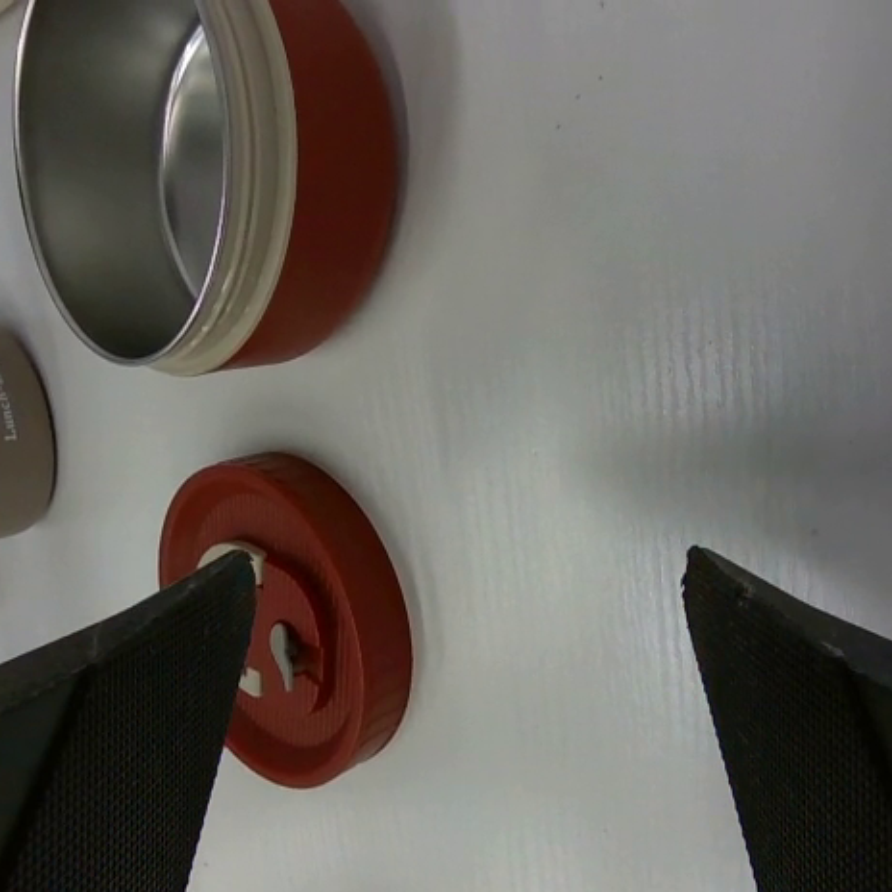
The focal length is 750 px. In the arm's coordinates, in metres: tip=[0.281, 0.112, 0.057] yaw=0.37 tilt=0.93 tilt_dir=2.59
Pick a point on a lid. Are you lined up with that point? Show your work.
Lid: pixel (322, 696)
Where the gripper would land, going straight down: (591, 520)
Gap right in the image ≈ -0.090 m
Gap up in the image ≈ -0.070 m
Image right, in the arm's axes = (cos(yaw), sin(yaw)) = (cos(0.37), sin(0.37)) = (0.932, 0.362)
Image up, in the arm's axes = (-sin(yaw), cos(yaw)) = (-0.362, 0.932)
Move = gap right × image right + gap up × image up = -0.090 × (0.932, 0.362) + (-0.070) × (-0.362, 0.932) = (-0.059, -0.098) m
New position = tip + move = (0.281, 0.112) + (-0.059, -0.098) = (0.222, 0.014) m
Length of the move = √((-0.059)² + (-0.098)²) = 0.114 m
Lined up (within 0.02 m)? 0.114 ≥ 0.02, so no
